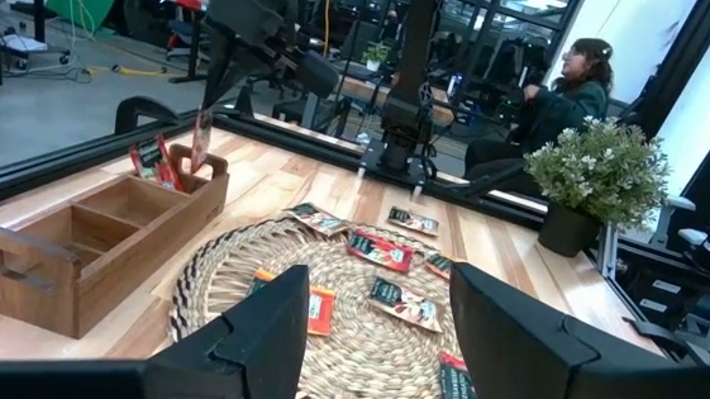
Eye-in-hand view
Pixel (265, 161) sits 66.0 cm from the camera.
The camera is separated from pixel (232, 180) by 56.3 cm.
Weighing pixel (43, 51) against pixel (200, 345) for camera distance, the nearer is pixel (200, 345).
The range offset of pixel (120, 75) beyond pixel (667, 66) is 288.5 cm.
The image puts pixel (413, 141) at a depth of 71.5 cm.
